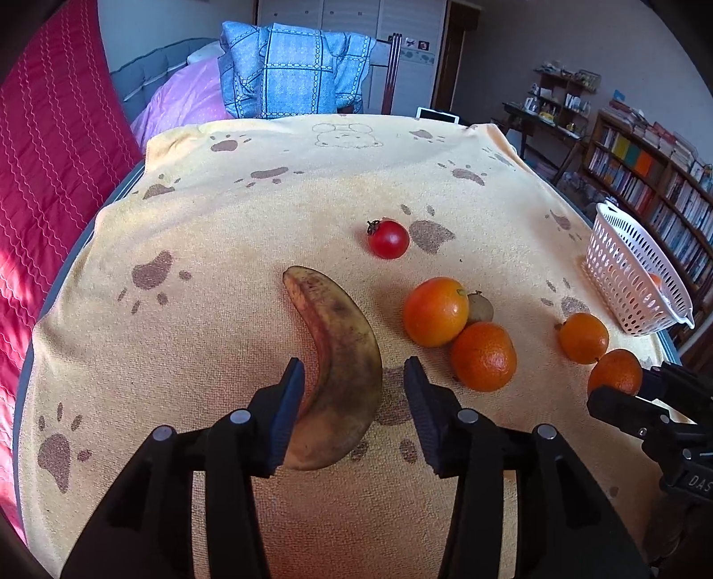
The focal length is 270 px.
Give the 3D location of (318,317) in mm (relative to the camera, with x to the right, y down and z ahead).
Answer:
(-18, 12, 141)

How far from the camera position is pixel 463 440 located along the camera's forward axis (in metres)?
0.071

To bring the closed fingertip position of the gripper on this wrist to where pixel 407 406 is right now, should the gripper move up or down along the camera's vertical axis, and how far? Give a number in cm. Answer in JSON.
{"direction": "down", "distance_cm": 2.5}

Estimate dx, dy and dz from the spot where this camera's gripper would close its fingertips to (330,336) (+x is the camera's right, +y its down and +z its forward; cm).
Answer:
(-1.1, -1.4, 0.2)

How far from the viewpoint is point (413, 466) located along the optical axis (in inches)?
4.46

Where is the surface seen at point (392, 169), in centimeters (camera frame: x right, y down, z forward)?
(4.3, -14.0, 28.2)

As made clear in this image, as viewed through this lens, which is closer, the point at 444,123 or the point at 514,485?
the point at 514,485

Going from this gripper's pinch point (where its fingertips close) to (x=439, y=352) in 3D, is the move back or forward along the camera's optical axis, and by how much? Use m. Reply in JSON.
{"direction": "forward", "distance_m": 0.026}

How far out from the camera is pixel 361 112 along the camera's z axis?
0.730m

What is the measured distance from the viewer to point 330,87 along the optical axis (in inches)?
20.10

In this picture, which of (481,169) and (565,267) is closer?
(565,267)

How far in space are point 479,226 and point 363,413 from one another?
21.3 cm

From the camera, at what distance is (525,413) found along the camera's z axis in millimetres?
131

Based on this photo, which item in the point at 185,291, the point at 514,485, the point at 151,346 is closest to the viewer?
the point at 514,485

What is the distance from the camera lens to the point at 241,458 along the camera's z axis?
59mm

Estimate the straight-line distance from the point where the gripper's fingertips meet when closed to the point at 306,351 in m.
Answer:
0.033

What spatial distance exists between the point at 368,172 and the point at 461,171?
134 millimetres

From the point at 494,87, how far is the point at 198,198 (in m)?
4.368

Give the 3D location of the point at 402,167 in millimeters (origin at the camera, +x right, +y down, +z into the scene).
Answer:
(55, -146, 288)

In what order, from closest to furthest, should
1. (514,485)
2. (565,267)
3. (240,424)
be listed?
1. (240,424)
2. (514,485)
3. (565,267)

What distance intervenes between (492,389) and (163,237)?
10.52 inches

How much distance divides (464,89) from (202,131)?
512.6cm

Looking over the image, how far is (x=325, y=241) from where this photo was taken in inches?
8.07

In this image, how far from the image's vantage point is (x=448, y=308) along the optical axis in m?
0.135

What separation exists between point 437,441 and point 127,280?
23.6 cm

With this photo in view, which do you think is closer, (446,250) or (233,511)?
(233,511)

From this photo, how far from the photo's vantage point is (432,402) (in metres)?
0.089
